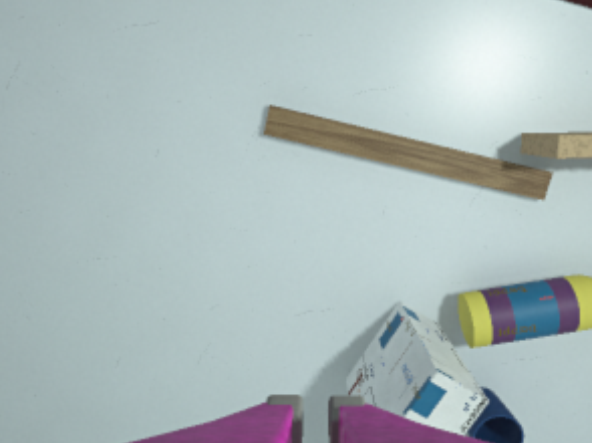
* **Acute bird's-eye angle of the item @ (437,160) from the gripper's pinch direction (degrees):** 13
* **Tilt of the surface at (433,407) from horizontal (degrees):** 0
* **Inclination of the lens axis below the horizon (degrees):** 80
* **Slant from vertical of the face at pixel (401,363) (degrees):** 0
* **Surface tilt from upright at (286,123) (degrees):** 90
